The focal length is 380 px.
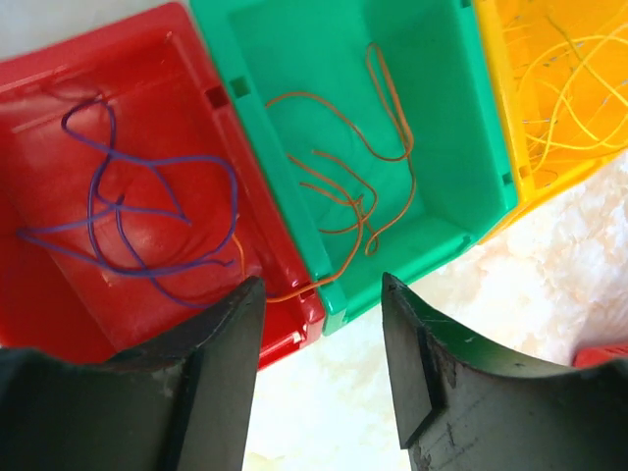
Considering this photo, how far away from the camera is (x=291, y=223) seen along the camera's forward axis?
163mm

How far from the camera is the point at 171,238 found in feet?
0.731

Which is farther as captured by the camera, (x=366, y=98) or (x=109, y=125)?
(x=366, y=98)

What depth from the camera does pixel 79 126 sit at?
0.644 ft

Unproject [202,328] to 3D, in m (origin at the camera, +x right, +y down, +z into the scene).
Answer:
(-0.028, 0.022, 0.092)

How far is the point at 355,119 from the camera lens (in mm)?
246

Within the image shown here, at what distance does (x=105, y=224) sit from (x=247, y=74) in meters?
0.123

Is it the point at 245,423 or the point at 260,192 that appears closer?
the point at 245,423

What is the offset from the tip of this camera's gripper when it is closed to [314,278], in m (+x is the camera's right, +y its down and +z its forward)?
(-0.003, 0.000, 0.022)

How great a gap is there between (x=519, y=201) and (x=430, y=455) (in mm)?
168

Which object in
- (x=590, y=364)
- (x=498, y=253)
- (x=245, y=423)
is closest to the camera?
(x=245, y=423)

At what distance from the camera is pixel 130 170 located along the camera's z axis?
8.21 inches

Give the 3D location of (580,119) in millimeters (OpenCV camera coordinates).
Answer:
(183, -82, 265)

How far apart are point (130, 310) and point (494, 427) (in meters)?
0.216

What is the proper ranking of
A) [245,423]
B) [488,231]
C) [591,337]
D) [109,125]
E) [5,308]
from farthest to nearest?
[591,337] → [488,231] → [109,125] → [5,308] → [245,423]

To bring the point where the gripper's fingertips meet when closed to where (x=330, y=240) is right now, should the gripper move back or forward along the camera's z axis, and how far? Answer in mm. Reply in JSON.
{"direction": "forward", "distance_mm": 107}

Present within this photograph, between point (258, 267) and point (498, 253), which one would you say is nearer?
point (258, 267)

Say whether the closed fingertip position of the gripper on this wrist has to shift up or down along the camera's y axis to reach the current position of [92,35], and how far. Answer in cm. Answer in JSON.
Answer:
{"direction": "up", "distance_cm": 8.8}

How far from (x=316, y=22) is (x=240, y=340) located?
19.6 cm

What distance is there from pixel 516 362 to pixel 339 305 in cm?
11.8

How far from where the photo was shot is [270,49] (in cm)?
21.9

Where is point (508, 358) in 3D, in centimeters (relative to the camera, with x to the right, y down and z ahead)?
(3.5, 2.2, 7.0)

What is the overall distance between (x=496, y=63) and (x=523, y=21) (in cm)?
11.9

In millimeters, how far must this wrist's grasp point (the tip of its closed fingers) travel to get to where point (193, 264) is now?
108

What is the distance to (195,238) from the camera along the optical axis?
227 millimetres

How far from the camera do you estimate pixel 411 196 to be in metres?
0.269

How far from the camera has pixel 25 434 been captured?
0.118 feet
